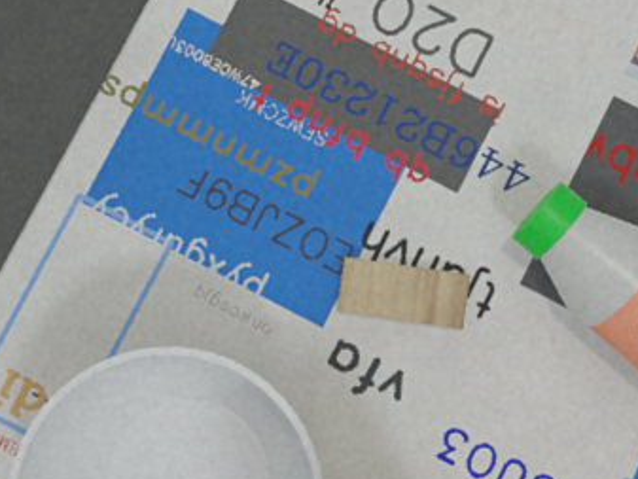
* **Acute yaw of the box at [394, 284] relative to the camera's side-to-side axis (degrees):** 8
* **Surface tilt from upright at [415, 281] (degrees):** 90
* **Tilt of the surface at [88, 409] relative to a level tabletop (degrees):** 61
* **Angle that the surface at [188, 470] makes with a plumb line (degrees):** 90
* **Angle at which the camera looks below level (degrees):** 86
